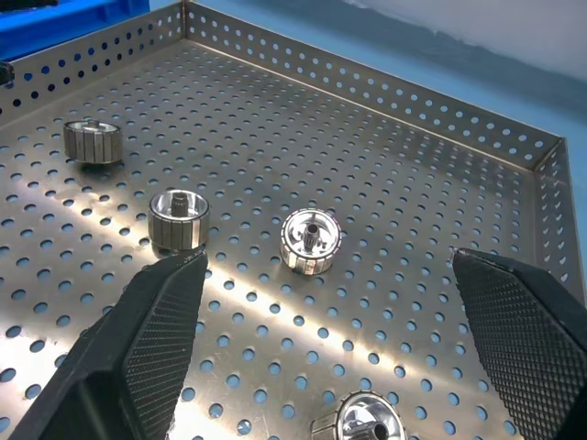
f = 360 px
(1) Of the spot at <543, 46> and the spot at <447, 193>, which is a longer way from the camera?
[a] the spot at <447, 193>
[b] the spot at <543, 46>
Solution: [b] the spot at <543, 46>
(2) How far is the spot at <190, 240> from where the picture was taken?
[a] 36.1 cm
[b] 21.7 cm
Solution: [b] 21.7 cm
(3) I'm wondering how far the spot at <326, 421> is from the spot at <83, 159>.
[a] 11.9 cm
[b] 75.8 cm
[c] 40.9 cm
[d] 22.0 cm
Solution: [d] 22.0 cm
(4) what depth is the spot at <266, 136> at
[a] 22.7 cm
[b] 16.1 cm
[c] 45.3 cm
[d] 32.1 cm
Solution: [d] 32.1 cm
(5) Which one is more distant from the lens: the spot at <262, 177> or the spot at <326, 421>?
[a] the spot at <262, 177>
[b] the spot at <326, 421>
Solution: [a] the spot at <262, 177>
(6) What's the length of the vector from the spot at <262, 177> to the spot at <190, 240>?
[a] 17.6 cm
[b] 9.0 cm
Solution: [b] 9.0 cm
